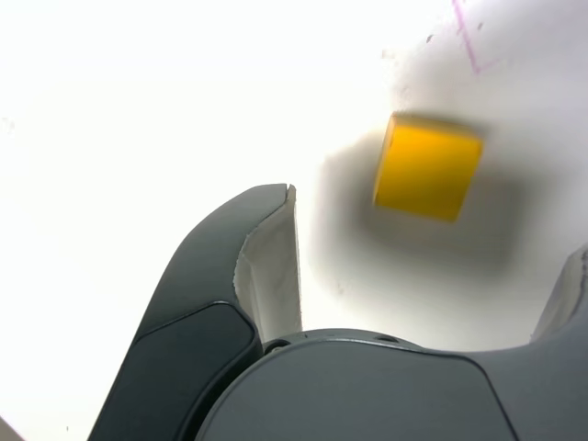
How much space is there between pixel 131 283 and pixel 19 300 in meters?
0.13

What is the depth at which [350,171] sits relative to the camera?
8.31 inches

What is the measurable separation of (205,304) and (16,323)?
14.71 inches

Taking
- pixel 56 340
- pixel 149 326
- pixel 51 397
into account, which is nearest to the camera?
pixel 149 326

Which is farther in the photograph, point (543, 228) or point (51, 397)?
point (51, 397)

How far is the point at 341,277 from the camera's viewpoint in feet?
0.80

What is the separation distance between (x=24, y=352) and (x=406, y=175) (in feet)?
1.33

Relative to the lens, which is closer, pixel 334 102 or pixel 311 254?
pixel 334 102

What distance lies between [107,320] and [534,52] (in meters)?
0.35

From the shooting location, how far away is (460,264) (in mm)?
220

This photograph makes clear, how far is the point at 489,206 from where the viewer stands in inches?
7.97

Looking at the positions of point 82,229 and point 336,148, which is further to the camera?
point 82,229

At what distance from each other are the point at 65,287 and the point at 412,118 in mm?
304

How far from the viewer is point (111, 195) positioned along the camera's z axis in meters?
0.25

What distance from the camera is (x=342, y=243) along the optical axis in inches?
9.14

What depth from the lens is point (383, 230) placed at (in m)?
0.22

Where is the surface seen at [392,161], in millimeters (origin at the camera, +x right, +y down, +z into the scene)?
(50, -29, 177)

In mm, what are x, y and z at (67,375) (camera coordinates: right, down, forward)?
(-226, 156, 358)

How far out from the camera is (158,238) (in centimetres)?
26.2

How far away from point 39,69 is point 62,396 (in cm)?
33.0

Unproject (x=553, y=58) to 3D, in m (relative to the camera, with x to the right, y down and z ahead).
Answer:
(0.124, -0.077, 0.168)

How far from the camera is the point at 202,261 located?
8.5cm

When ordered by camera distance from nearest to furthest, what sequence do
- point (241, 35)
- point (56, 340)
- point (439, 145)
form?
1. point (439, 145)
2. point (241, 35)
3. point (56, 340)
